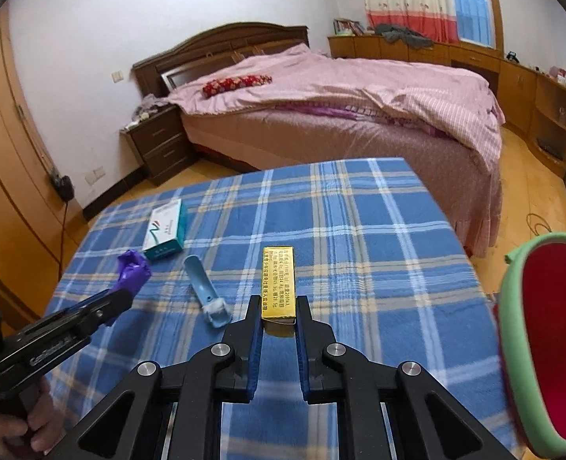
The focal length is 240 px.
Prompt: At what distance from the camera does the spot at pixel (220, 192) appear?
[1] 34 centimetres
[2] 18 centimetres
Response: [1]

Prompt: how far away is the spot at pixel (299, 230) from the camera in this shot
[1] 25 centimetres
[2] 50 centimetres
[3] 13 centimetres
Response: [1]

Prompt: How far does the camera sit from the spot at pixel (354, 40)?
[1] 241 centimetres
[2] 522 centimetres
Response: [1]

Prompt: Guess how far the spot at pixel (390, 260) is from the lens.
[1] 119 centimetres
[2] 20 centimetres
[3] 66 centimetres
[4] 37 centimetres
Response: [2]

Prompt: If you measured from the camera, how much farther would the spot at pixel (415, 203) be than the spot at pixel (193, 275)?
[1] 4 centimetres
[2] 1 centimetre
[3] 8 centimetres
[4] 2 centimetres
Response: [1]

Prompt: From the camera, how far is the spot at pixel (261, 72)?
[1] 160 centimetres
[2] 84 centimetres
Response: [1]

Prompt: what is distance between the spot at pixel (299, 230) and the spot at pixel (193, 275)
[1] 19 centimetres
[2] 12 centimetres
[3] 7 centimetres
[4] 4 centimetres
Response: [2]

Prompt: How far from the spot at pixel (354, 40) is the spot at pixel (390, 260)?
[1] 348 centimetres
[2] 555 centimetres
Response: [1]

